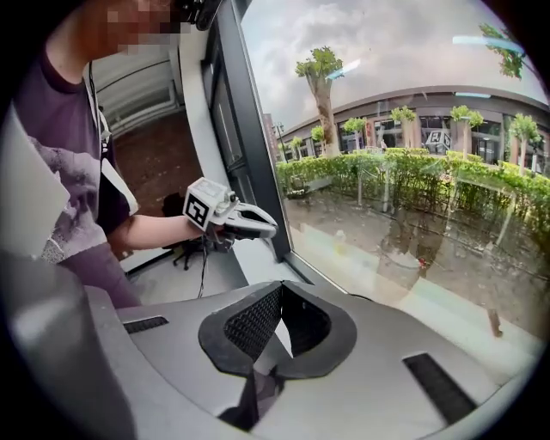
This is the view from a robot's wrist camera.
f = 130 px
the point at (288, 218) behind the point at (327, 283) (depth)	21.0 cm
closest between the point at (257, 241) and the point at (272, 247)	the point at (272, 247)
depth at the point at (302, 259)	73.4 cm
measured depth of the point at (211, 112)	96.0 cm
